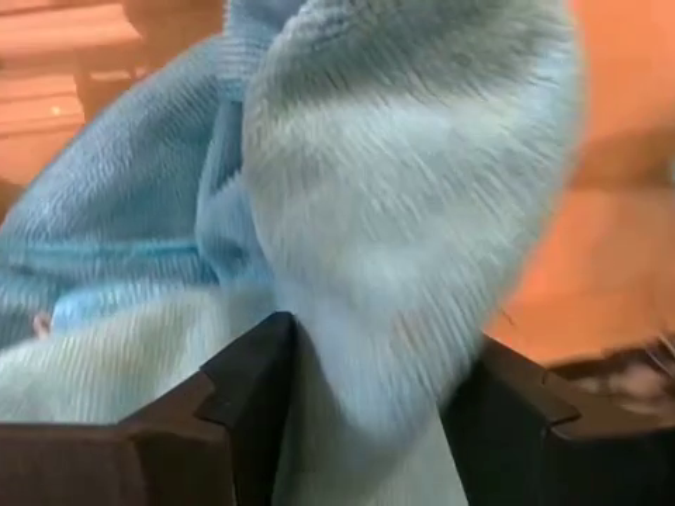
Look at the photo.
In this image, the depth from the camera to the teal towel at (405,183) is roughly 83 millimetres.
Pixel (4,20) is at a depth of 129 millimetres.
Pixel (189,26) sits 139 millimetres from the camera.
